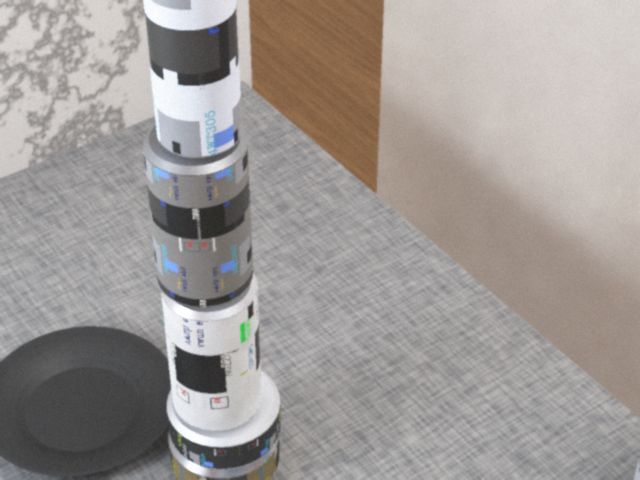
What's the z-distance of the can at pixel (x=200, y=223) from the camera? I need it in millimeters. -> Roughly 840 mm from the viewpoint.
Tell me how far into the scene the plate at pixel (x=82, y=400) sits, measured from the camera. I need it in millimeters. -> The camera is 1082 mm from the plate at pixel (x=82, y=400).
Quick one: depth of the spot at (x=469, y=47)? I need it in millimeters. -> About 1420 mm.
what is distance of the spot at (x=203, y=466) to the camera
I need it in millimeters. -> 987 mm, roughly.
